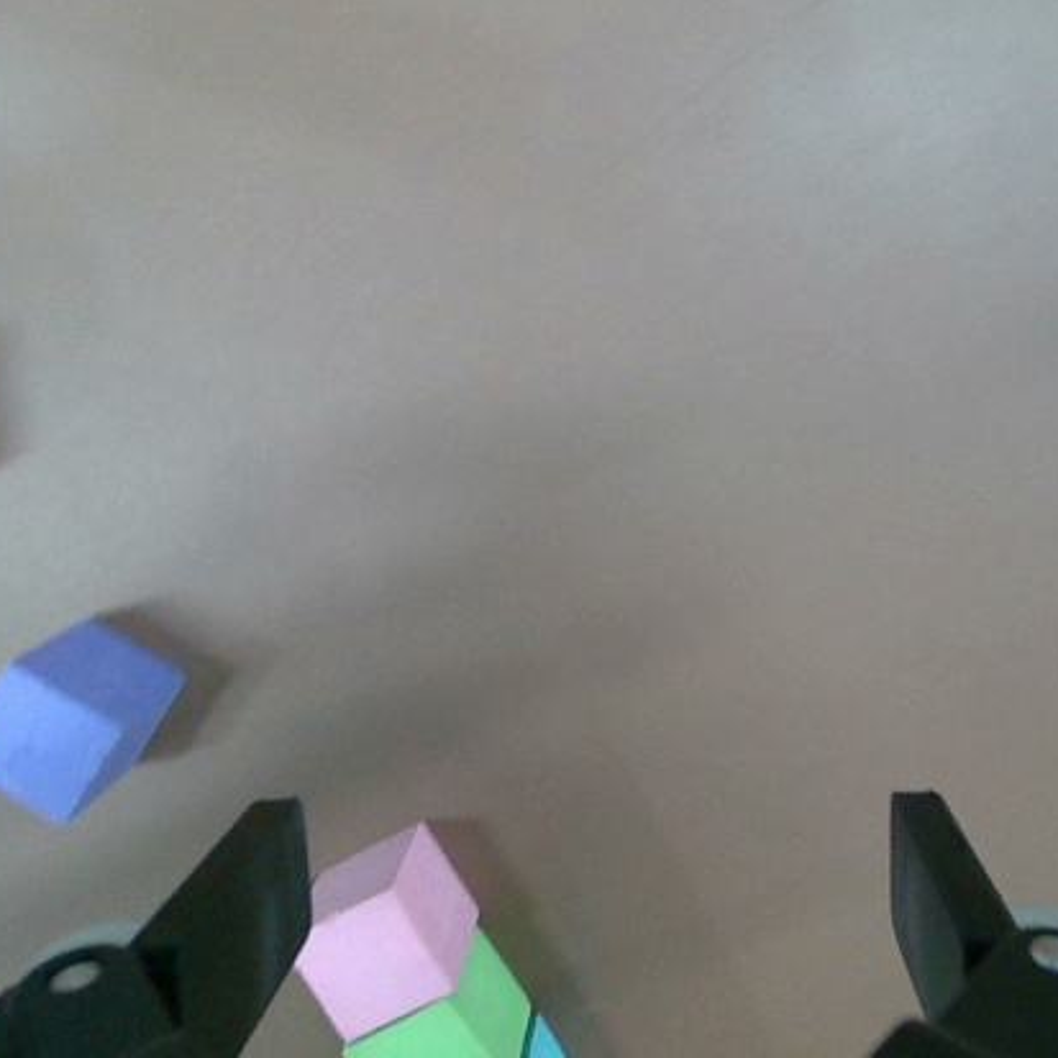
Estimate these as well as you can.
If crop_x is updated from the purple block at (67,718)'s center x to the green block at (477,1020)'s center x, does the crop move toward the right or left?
Right
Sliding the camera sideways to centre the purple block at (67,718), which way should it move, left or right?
Left
